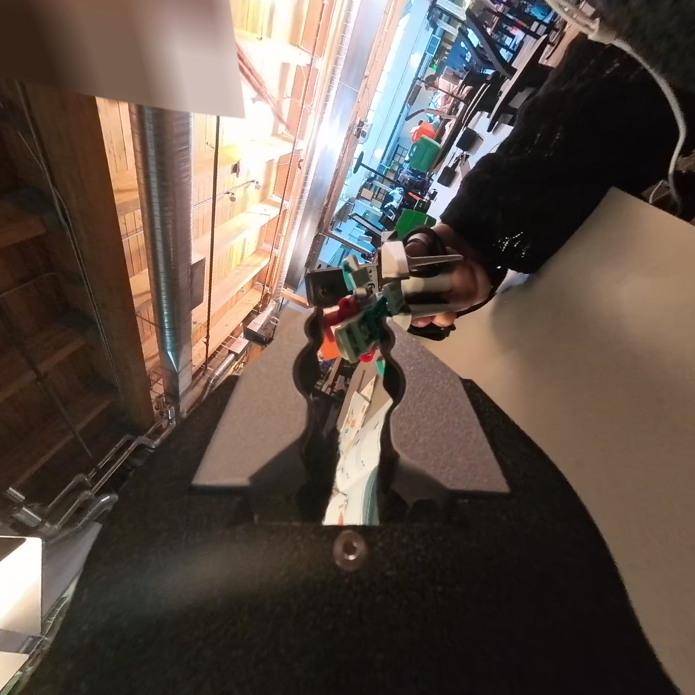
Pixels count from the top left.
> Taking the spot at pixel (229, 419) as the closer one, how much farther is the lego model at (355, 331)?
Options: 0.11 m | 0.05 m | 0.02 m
0.05 m
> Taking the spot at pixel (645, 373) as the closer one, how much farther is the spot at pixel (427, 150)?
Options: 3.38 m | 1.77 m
3.38 m
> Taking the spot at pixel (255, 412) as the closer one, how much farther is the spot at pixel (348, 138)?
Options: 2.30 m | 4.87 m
4.87 m
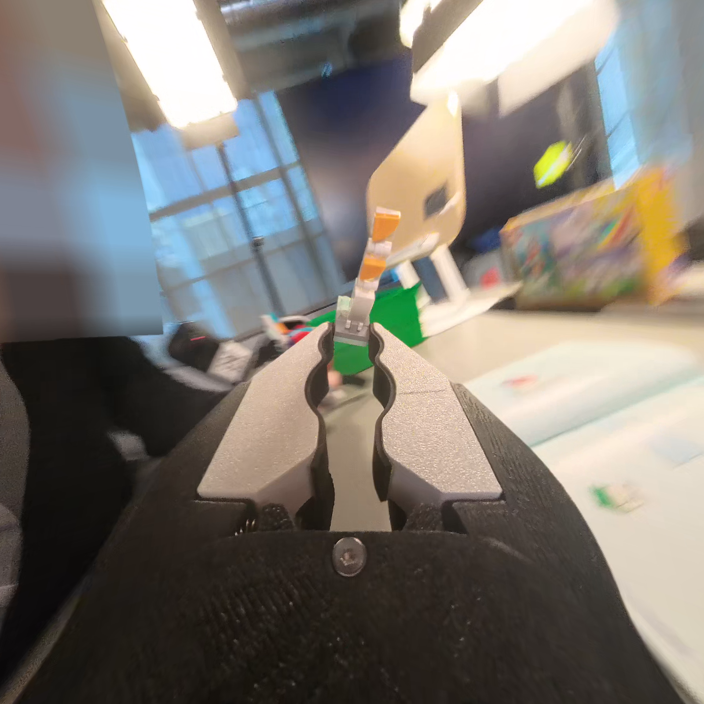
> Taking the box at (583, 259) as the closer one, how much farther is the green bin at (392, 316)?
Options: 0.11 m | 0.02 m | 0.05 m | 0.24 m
0.11 m
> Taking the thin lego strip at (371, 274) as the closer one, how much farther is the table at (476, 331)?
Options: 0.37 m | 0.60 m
0.37 m
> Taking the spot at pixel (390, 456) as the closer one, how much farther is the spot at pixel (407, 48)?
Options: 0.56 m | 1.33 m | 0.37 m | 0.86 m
1.33 m
